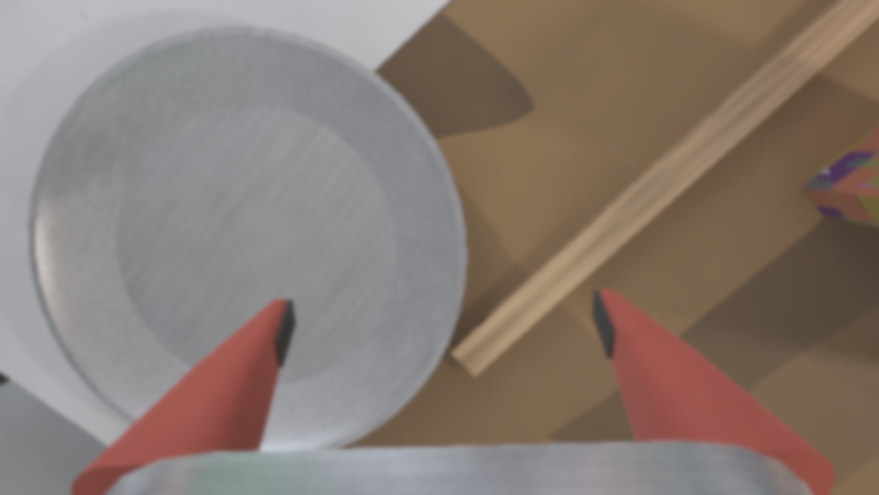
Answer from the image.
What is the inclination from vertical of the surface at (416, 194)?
63 degrees.

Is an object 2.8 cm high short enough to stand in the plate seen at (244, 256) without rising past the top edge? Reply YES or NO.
NO.

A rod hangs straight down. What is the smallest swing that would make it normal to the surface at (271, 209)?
0 degrees.

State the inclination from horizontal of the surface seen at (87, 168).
28 degrees.

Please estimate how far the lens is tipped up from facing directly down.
9 degrees.

